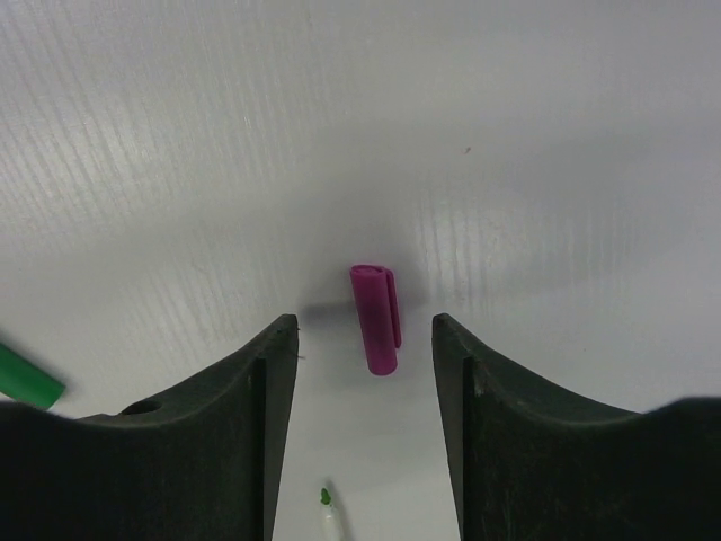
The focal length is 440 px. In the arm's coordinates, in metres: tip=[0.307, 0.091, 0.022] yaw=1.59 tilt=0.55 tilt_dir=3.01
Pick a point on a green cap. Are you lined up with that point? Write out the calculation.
Green cap: at (26, 383)
Where the gripper would land: (363, 319)
Error right in the picture ≈ -0.115 m
Error up in the picture ≈ -0.018 m
Picture right, in the arm's axes = (cos(yaw), sin(yaw)) = (cos(1.59), sin(1.59)) = (-0.019, 1.000)
Picture up, in the arm's axes = (-sin(yaw), cos(yaw)) = (-1.000, -0.019)
Move = error right · picture right + error up · picture up = -0.115 · (-0.019, 1.000) + (-0.018) · (-1.000, -0.019) = (0.020, -0.115) m
Goal = tip + move = (0.307, 0.091) + (0.020, -0.115) = (0.327, -0.024) m
Distance to move = √(0.020² + (-0.115)²) = 0.117 m
Lined up (within 0.02 m)? 0.117 ≥ 0.02, so no
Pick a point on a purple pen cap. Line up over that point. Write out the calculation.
Purple pen cap: at (374, 282)
Where the gripper would land: (363, 319)
Error right in the picture ≈ 0.003 m
Error up in the picture ≈ 0.015 m
Picture right, in the arm's axes = (cos(yaw), sin(yaw)) = (cos(1.59), sin(1.59)) = (-0.019, 1.000)
Picture up, in the arm's axes = (-sin(yaw), cos(yaw)) = (-1.000, -0.019)
Move = error right · picture right + error up · picture up = 0.003 · (-0.019, 1.000) + 0.015 · (-1.000, -0.019) = (-0.015, 0.003) m
Goal = tip + move = (0.307, 0.091) + (-0.015, 0.003) = (0.292, 0.094) m
Distance to move = √((-0.015)² + 0.003²) = 0.015 m
Lined up already (within 0.02 m)? 0.015 < 0.02, so yes
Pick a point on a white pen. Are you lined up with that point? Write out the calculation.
White pen: at (331, 519)
Where the gripper would land: (363, 319)
Error right in the picture ≈ -0.015 m
Error up in the picture ≈ -0.100 m
Picture right, in the arm's axes = (cos(yaw), sin(yaw)) = (cos(1.59), sin(1.59)) = (-0.019, 1.000)
Picture up, in the arm's axes = (-sin(yaw), cos(yaw)) = (-1.000, -0.019)
Move = error right · picture right + error up · picture up = -0.015 · (-0.019, 1.000) + (-0.100) · (-1.000, -0.019) = (0.100, -0.013) m
Goal = tip + move = (0.307, 0.091) + (0.100, -0.013) = (0.407, 0.078) m
Distance to move = √(0.100² + (-0.013)²) = 0.101 m
Lined up (within 0.02 m)? 0.101 ≥ 0.02, so no
